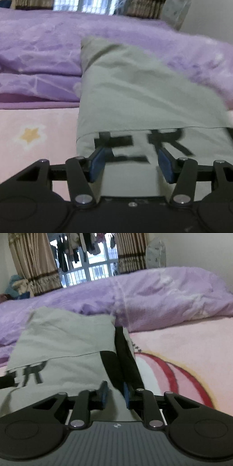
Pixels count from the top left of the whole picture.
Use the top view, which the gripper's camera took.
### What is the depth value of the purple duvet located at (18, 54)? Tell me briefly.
The purple duvet located at (18, 54) is at a depth of 277 millimetres.

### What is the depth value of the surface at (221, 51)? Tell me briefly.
The surface at (221, 51) is at a depth of 521 millimetres.

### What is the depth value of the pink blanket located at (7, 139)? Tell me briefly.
The pink blanket located at (7, 139) is at a depth of 206 millimetres.

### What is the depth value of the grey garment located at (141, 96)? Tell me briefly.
The grey garment located at (141, 96) is at a depth of 220 millimetres.

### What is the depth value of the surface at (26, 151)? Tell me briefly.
The surface at (26, 151) is at a depth of 199 millimetres.

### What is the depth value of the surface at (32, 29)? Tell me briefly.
The surface at (32, 29) is at a depth of 403 millimetres.

